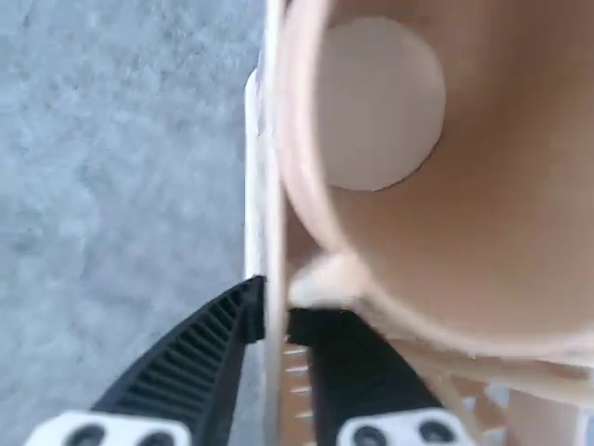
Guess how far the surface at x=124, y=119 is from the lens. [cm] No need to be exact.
about 22 cm
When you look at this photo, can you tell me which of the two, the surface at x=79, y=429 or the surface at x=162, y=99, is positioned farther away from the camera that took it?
the surface at x=162, y=99
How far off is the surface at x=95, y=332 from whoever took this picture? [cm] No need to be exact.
about 23 cm
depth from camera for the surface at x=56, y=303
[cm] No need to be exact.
about 22 cm
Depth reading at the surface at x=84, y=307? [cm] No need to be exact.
about 22 cm
